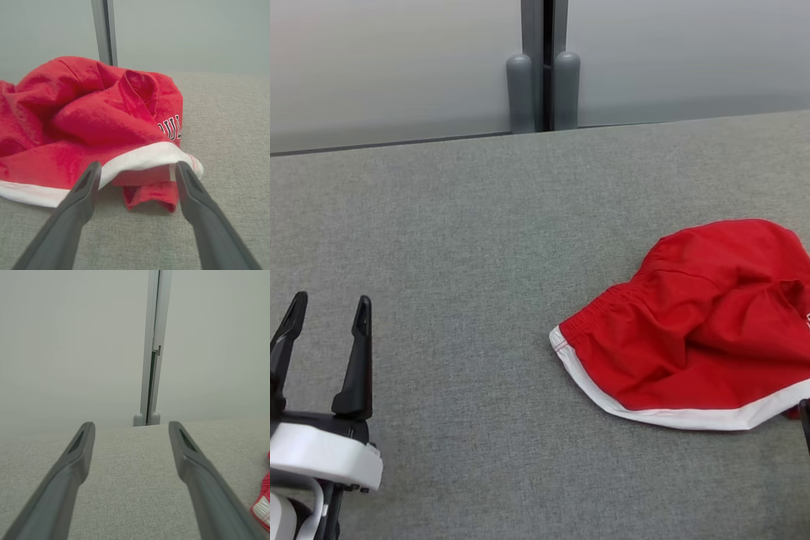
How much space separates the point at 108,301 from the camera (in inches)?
22.73

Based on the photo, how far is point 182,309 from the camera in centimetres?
63.3

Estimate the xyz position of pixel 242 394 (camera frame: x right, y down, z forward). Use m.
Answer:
(0.484, -0.051, 0.832)

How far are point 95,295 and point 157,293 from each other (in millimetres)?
194

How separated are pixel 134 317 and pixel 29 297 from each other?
30.6 centimetres

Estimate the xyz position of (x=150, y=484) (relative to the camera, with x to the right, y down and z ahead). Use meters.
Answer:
(0.022, 0.112, 0.258)

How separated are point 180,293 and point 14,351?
55.5 centimetres

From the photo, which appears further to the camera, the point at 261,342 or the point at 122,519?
the point at 261,342

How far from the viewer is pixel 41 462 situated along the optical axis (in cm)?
30.1

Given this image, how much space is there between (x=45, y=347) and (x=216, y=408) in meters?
0.723

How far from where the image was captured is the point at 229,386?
2.628 feet

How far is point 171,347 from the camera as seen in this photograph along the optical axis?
2.231 ft

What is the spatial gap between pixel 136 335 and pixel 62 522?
63.8cm

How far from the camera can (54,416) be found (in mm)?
693

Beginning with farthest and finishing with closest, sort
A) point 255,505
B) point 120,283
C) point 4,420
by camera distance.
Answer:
point 4,420
point 120,283
point 255,505

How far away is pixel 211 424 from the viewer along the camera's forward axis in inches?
17.95

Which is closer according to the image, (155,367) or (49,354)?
(49,354)

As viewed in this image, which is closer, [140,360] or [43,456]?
[43,456]

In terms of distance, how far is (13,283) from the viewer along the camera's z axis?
0.508 m

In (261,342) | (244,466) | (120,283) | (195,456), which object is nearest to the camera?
(195,456)

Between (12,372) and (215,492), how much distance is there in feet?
2.280

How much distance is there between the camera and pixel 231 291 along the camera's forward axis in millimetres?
639

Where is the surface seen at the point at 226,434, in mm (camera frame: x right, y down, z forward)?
(200, 63, 401)
